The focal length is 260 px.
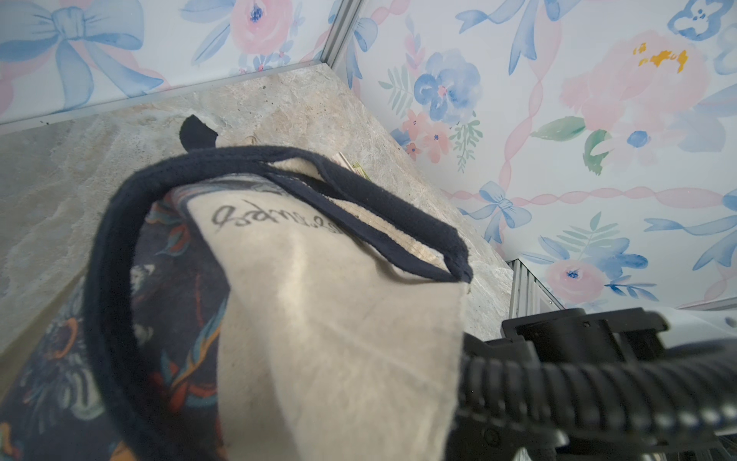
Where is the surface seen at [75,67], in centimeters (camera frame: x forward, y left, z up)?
(28.6, 32.1, 17.4)

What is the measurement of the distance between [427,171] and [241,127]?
18.50 inches

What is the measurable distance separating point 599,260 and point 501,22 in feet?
1.79

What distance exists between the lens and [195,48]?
0.38 m

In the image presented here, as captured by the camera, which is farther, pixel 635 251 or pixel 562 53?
pixel 635 251

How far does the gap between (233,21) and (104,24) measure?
0.17m

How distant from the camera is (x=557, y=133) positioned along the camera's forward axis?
532mm

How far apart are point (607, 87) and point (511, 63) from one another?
0.549 feet

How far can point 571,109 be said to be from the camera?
1.647ft

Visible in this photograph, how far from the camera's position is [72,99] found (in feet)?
0.99

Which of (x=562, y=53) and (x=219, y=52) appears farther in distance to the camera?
(x=562, y=53)

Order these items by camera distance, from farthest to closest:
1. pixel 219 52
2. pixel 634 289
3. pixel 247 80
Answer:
pixel 634 289
pixel 247 80
pixel 219 52

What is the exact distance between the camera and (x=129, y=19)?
29.6cm

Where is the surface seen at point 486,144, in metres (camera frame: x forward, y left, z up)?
(0.604, -0.287, 0.197)

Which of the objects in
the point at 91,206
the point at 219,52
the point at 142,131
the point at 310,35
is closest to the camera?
the point at 91,206

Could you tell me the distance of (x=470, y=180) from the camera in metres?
0.66

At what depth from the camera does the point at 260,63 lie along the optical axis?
0.50 m

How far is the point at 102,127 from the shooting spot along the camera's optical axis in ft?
1.00

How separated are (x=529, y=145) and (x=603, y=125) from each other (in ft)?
0.40

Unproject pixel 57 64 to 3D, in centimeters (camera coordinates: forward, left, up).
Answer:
(27.3, 32.5, 17.0)

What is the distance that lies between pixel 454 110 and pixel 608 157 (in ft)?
1.04

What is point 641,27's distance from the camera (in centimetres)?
41.3

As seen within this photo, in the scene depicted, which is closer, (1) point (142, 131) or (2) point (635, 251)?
(1) point (142, 131)
